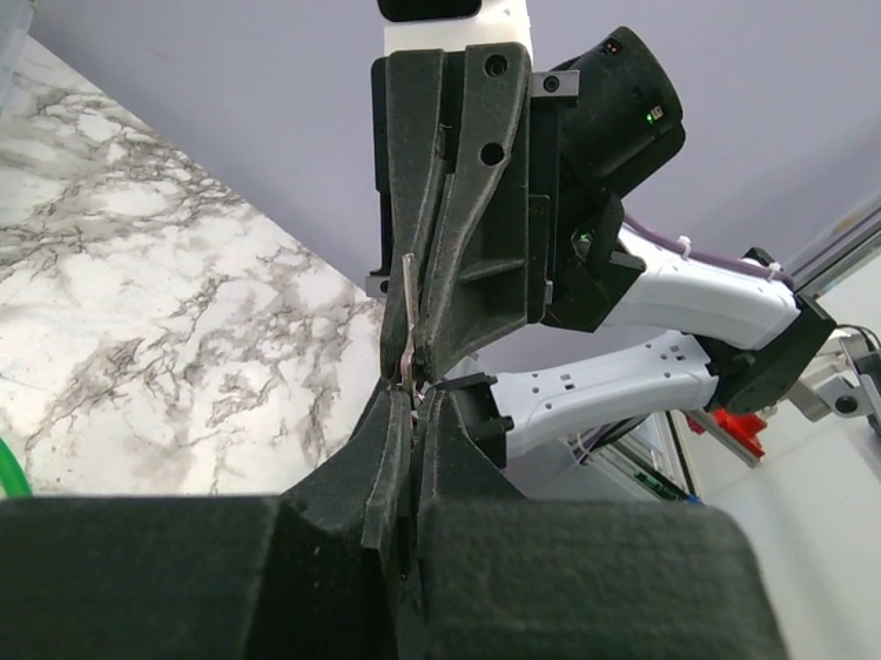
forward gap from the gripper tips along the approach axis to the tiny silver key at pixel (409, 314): 1.9 cm
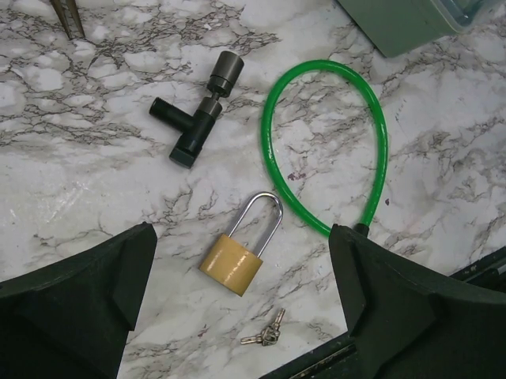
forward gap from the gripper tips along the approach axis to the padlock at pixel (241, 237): 10.5 cm
